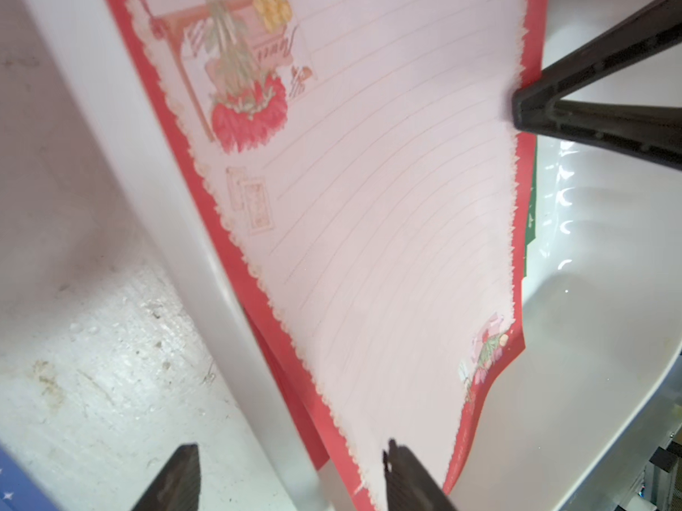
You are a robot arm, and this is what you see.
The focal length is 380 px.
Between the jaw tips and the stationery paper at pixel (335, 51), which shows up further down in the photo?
The jaw tips.

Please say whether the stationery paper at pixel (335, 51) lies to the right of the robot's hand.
Yep.

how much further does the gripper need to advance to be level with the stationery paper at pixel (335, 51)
About 71 millimetres.

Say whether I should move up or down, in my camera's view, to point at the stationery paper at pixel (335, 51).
Up.

